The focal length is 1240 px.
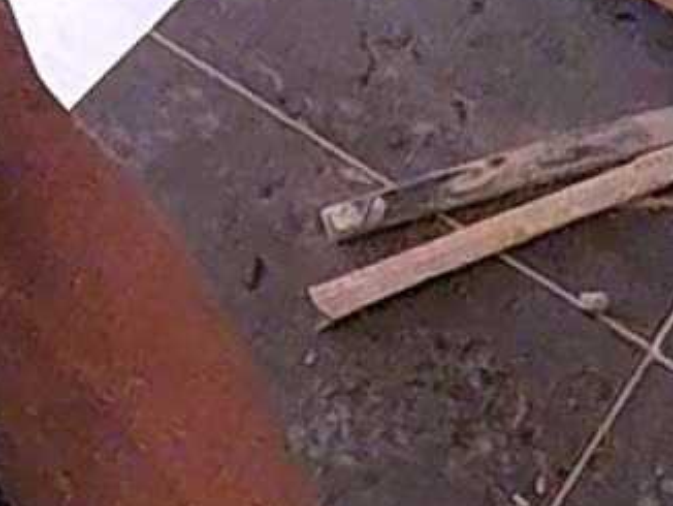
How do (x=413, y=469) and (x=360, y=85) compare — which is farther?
(x=360, y=85)

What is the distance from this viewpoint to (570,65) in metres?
0.647

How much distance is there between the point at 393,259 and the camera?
1.905 ft

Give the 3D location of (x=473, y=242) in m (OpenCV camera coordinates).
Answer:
(0.065, -0.005, 0.590)

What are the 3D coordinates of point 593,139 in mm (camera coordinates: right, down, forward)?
(128, -56, 613)

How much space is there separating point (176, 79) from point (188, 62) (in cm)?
1.3

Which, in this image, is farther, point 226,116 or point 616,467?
point 226,116

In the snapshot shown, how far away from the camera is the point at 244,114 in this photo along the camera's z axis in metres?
0.622

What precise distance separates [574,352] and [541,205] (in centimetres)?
7.3

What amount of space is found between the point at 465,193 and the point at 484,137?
0.104 ft

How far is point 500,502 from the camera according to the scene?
1.763 feet

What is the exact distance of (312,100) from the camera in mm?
633

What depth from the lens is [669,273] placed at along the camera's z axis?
58.9 centimetres

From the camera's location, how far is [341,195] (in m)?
0.602

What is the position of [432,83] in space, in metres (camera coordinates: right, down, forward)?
(0.050, -0.087, 0.635)

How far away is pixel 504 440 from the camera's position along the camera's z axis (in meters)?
0.551

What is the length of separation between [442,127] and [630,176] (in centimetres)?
9.5

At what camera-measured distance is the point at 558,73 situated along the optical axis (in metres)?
0.644

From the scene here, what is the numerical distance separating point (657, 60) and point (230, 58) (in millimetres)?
223

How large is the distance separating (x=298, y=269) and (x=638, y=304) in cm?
15.9

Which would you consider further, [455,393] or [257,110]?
[257,110]
